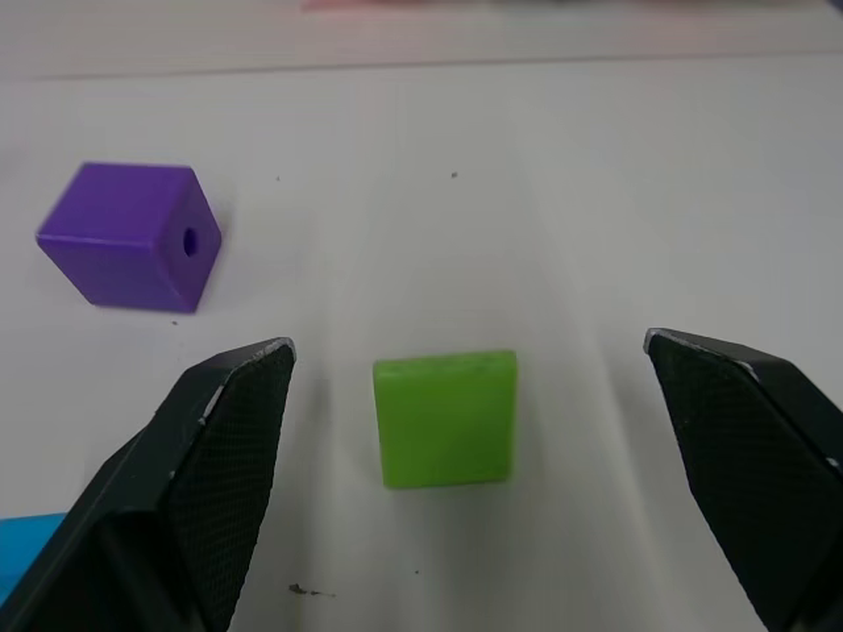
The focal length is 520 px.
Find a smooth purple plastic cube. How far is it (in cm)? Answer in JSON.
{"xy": [129, 231], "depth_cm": 12.0}
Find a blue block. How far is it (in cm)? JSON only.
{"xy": [24, 536], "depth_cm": 8.5}
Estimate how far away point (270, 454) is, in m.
0.087
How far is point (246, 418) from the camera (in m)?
0.076
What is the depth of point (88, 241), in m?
0.119
